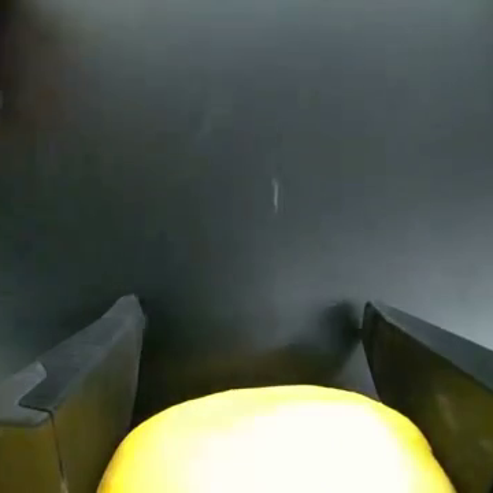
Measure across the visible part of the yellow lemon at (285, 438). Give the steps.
Physical span ≈ 5.2 cm
Edge pixels: (125, 438), (425, 438)
Span in the image = 425 - 125 = 300 px
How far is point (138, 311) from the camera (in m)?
0.102
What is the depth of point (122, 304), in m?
0.103
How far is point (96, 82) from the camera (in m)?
0.117
